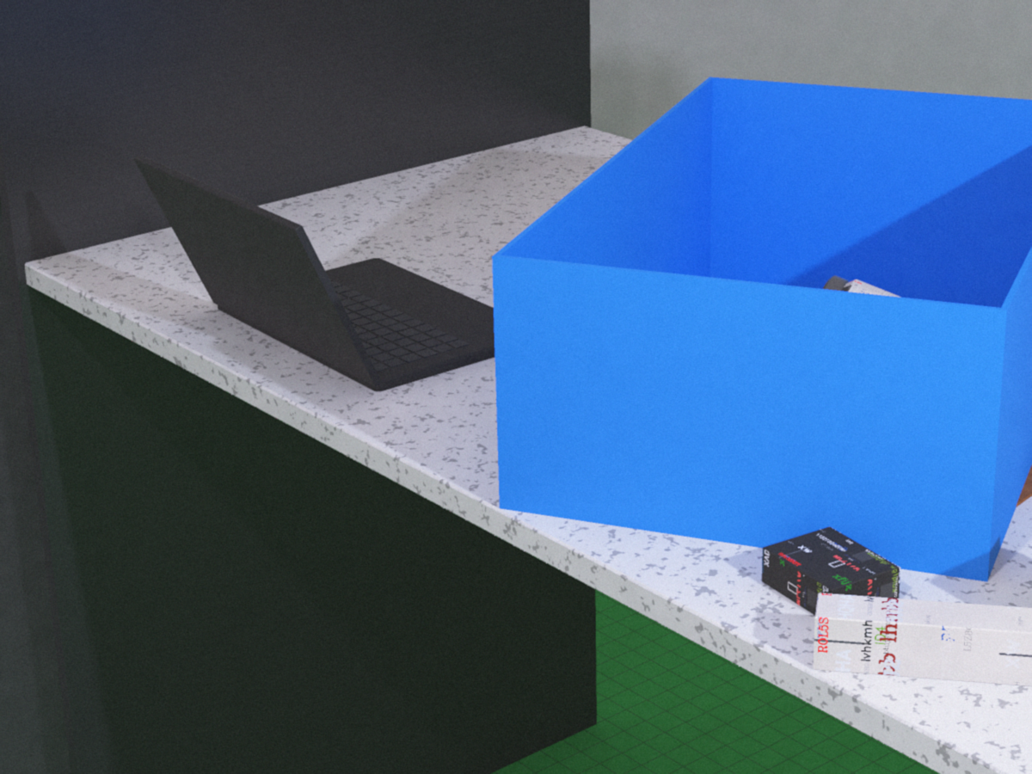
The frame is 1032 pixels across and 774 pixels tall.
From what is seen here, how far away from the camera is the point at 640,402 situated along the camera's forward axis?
5.360 ft

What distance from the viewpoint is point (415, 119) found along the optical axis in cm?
262.5

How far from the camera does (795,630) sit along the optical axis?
1518 millimetres

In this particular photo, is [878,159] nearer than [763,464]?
No

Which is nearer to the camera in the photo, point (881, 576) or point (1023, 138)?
point (881, 576)

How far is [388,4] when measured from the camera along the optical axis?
2547mm

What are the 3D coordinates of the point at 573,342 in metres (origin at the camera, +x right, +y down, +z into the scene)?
(0.045, -0.035, 1.636)

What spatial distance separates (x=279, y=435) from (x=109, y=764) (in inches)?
18.27

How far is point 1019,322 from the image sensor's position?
157.4 cm

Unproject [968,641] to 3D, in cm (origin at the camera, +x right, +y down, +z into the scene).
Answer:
(31.2, 17.5, 143.3)

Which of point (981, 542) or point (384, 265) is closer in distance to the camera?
point (981, 542)

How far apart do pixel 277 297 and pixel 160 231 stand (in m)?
0.472

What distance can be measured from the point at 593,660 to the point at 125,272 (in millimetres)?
1137

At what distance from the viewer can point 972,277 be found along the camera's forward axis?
2.119 meters

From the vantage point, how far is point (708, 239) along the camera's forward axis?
7.222ft

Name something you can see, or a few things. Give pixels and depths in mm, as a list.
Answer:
- laptop [301, 299]: 1951 mm

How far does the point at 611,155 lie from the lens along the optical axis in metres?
2.677

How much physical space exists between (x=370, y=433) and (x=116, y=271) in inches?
21.88
